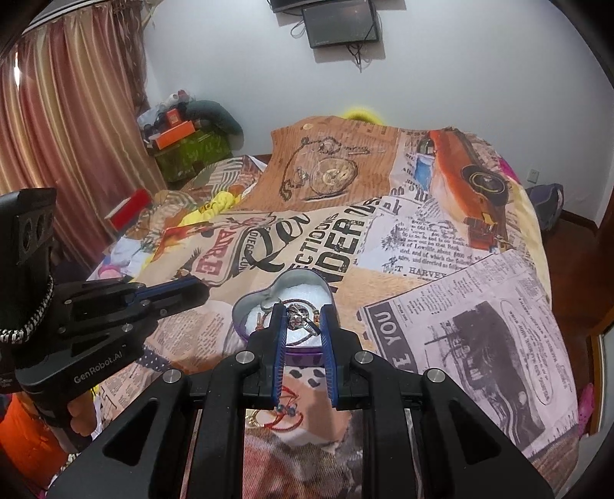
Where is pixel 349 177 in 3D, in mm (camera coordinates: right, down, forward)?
(125, -189, 561)

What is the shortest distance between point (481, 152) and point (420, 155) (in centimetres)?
20.2

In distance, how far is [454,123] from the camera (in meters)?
1.001

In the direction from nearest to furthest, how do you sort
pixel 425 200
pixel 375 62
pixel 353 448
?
pixel 353 448, pixel 425 200, pixel 375 62

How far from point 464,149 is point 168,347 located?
82.9 centimetres

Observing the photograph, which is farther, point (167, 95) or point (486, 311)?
point (167, 95)

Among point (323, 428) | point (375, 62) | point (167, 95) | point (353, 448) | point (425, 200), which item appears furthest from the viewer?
point (167, 95)

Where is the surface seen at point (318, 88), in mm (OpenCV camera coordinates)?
(120, -1010, 1198)

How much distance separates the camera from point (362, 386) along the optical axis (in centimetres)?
6.8

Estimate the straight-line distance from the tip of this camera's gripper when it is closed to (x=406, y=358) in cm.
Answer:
12.1

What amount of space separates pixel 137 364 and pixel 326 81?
1536 mm

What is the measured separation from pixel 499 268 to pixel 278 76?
1572mm

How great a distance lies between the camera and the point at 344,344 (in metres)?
0.087

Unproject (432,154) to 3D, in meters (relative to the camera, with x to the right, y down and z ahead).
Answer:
(0.403, -0.301, 0.592)

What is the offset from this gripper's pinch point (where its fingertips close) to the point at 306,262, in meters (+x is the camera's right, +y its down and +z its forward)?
(0.008, -0.025, 0.178)

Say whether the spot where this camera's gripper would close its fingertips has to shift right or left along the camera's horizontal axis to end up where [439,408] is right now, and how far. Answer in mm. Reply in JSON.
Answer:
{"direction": "right", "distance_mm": 40}

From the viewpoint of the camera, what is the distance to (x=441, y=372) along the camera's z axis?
6.4 centimetres

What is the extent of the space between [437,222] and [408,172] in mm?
245

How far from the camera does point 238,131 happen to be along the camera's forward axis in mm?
1593

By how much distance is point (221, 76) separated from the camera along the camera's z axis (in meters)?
1.307

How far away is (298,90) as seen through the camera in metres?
1.248

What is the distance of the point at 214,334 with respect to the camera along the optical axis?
236 mm

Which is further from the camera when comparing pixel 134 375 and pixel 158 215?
pixel 158 215

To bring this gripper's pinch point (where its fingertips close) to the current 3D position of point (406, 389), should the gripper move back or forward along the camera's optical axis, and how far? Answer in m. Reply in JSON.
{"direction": "back", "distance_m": 0.066}

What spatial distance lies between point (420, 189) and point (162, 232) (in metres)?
0.845

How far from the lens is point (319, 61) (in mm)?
1061

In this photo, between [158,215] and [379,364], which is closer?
[379,364]
